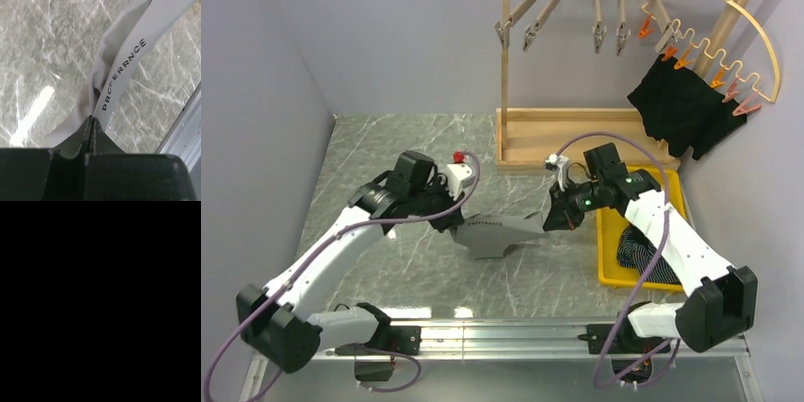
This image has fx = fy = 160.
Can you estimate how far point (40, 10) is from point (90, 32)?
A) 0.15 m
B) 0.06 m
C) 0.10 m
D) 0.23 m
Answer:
C)
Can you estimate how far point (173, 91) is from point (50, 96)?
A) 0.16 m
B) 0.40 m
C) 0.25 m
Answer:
C)
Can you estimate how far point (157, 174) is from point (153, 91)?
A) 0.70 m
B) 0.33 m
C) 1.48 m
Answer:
B)
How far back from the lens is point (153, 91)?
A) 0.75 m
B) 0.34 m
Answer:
B)
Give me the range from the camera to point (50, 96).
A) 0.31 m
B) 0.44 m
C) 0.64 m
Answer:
A)
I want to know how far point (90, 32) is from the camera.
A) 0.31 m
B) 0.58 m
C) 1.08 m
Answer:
A)
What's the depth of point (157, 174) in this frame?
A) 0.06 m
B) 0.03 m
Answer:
B)
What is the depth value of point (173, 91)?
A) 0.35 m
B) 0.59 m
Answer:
A)
